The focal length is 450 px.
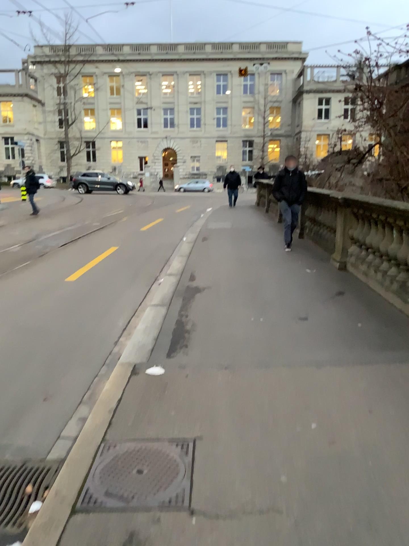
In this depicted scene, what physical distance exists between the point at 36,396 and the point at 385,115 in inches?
156

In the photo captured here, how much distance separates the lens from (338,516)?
1952 mm

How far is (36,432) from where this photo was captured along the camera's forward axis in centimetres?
282

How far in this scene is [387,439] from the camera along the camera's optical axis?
2498mm

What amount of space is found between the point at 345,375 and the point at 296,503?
1.43 meters

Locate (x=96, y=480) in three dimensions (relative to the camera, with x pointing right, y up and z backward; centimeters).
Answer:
(-53, -105, -222)

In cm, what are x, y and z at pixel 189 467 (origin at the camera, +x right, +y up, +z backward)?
(-7, -102, -229)

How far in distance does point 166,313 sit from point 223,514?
2893mm

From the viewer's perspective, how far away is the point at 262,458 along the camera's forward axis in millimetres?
2352

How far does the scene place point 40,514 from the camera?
2.08m

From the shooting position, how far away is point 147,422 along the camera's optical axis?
271cm

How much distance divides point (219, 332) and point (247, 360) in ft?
2.12

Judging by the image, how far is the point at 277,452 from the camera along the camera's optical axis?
2404 millimetres

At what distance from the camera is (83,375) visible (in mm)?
3590

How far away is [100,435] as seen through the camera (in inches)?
102

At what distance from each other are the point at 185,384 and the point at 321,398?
0.94m

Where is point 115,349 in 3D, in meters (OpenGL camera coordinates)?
(-0.80, -0.75, -4.09)
